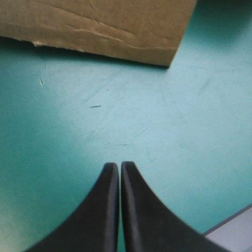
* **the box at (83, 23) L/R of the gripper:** Left.
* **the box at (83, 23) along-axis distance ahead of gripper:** 109 mm.
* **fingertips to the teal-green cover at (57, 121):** 106 mm.
